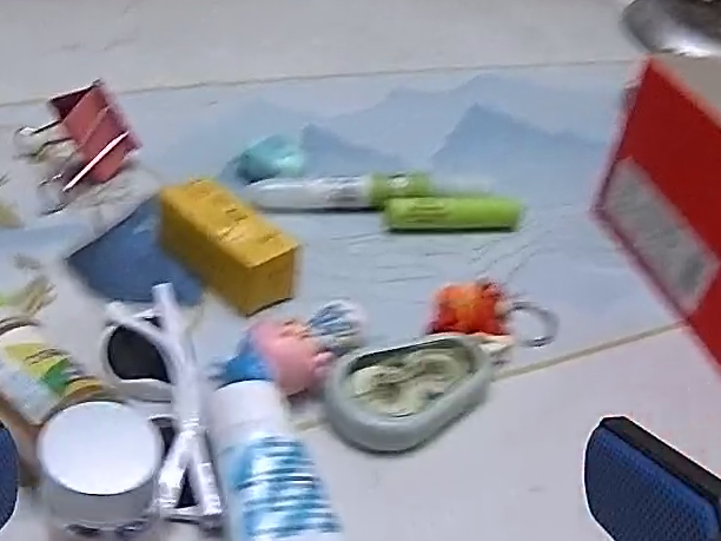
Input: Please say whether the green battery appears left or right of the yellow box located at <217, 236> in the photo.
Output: right
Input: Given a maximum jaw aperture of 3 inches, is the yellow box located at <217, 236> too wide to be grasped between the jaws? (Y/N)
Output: N
